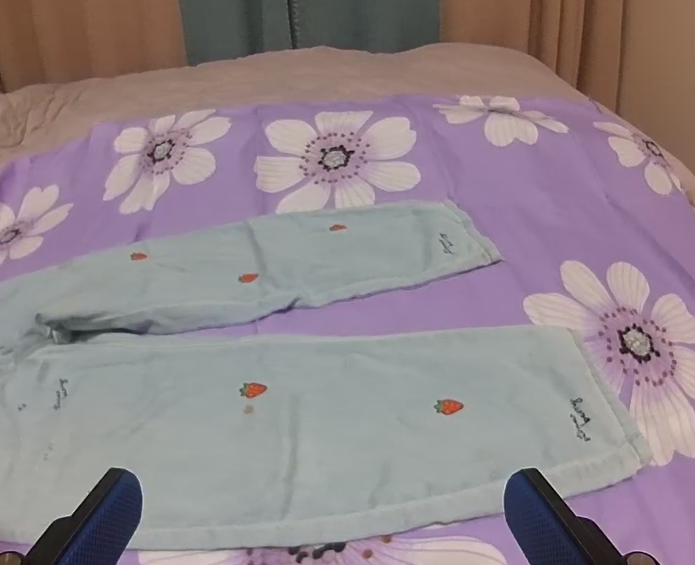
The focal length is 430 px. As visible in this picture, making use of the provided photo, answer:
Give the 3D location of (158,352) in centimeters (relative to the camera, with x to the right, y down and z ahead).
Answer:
(-15.3, 5.4, 32.6)

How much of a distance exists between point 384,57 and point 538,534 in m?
1.191

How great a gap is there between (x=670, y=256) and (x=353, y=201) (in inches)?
15.34

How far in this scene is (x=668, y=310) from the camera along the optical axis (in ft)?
1.128

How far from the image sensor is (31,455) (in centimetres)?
24.6

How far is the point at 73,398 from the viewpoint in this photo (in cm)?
28.9

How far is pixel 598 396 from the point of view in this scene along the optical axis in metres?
0.275

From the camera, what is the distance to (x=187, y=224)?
50.8 cm

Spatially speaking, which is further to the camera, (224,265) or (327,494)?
(224,265)

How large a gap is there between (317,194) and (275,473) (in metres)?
0.369

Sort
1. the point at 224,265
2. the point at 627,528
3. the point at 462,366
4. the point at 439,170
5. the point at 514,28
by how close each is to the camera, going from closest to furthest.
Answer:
the point at 627,528 → the point at 462,366 → the point at 224,265 → the point at 439,170 → the point at 514,28

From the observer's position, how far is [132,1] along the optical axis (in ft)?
3.551

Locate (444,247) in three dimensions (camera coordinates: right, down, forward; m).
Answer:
(0.097, -0.037, 0.433)

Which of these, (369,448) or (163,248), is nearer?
(369,448)

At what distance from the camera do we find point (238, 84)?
93.2cm

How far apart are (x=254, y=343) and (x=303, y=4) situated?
3.909ft

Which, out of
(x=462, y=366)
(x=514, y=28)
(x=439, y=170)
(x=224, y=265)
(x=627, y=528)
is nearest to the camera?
(x=627, y=528)

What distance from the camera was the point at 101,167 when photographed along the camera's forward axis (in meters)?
0.628

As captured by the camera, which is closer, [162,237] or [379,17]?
[162,237]

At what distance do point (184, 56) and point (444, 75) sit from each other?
2.775 feet

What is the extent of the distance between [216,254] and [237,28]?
1042 millimetres

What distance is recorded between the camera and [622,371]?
0.293 meters

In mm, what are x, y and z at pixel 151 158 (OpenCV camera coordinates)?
(-301, -202, 616)
